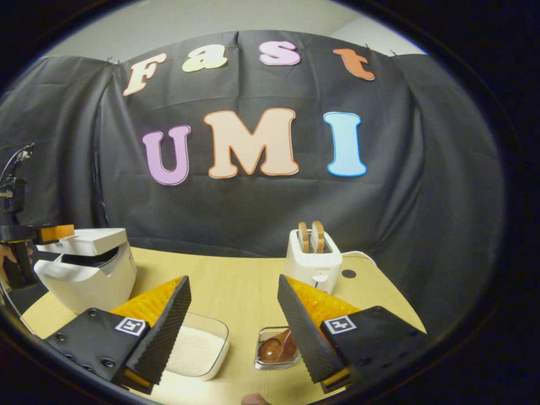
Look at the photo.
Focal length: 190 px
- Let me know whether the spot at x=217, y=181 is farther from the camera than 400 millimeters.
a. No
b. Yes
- b
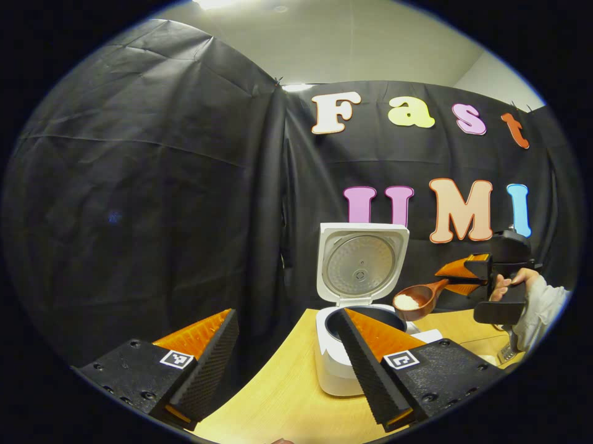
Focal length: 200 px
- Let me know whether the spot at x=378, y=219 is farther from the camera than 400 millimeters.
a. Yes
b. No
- a
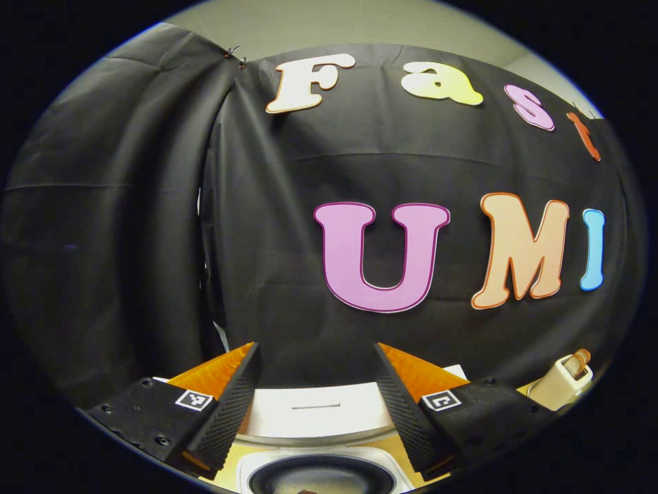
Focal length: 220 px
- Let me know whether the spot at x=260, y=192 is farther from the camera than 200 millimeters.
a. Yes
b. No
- a
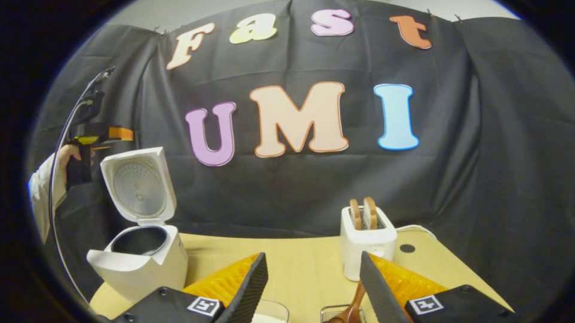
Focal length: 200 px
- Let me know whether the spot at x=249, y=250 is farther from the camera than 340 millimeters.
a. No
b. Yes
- b
